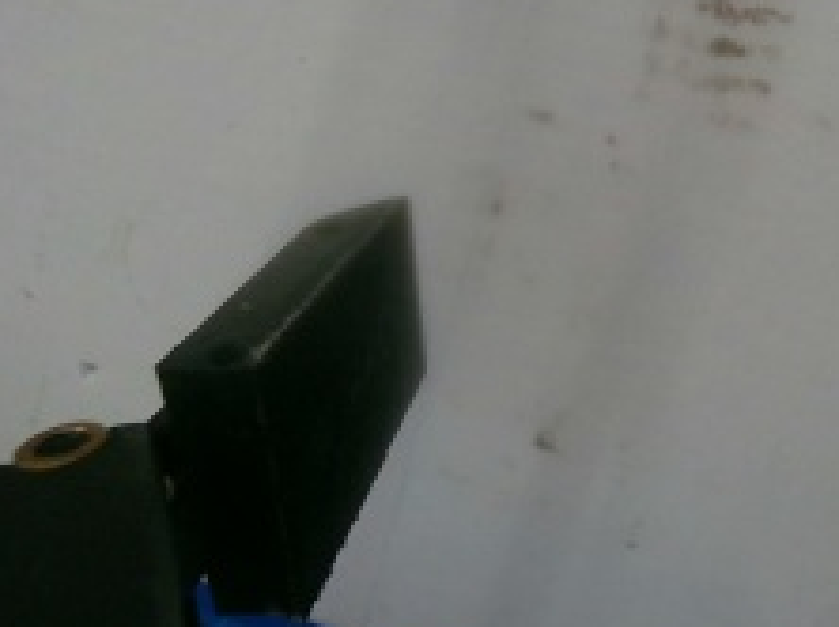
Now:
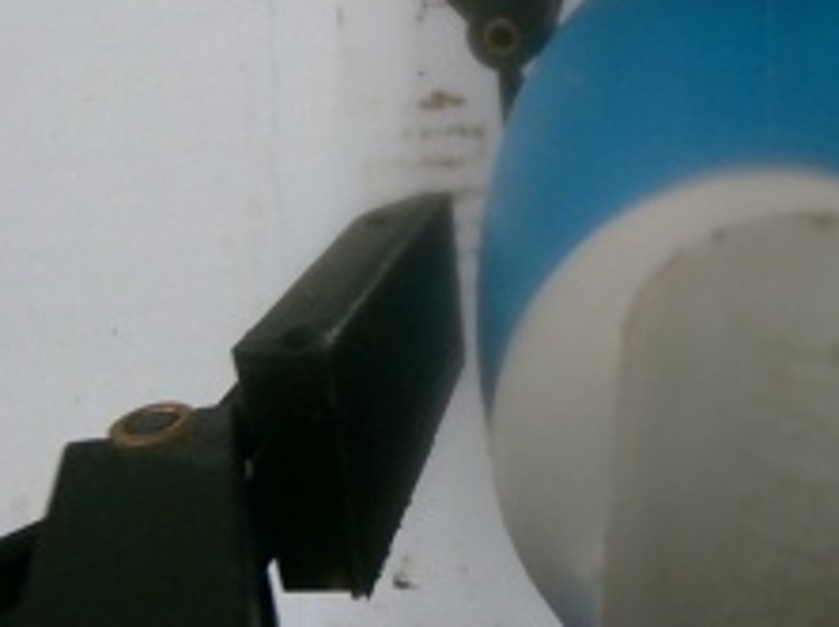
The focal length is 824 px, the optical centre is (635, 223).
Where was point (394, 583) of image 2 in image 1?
[535, 442]
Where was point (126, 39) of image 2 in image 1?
out of view
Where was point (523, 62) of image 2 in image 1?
moved
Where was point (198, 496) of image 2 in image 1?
on the gripper
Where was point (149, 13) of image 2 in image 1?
out of view
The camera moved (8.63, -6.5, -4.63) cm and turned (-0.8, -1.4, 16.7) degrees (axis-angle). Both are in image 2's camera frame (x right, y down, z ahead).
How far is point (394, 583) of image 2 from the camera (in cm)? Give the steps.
Same point in image 1: (535, 442)
Lens distortion: small
With the camera's turn undone = (535, 442) rotated by (0.8, 1.4, -16.7) degrees = (620, 446)
Parallax in x = 620 - 394 = 226 px
Pixels from centre = 620 - 635 = -15 px
Depth = (focal length * move right - pixels from centre * move ahead) / parallax = (824 * 8.63 - (-15) * (-4.63)) / 226 = (7111.12 - 69.45) / 226 = 7041.67 / 226 = 31.2 cm
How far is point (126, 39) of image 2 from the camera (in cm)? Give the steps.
Same point in image 1: out of view, so can't triangulate
Depth: about 29.7 cm
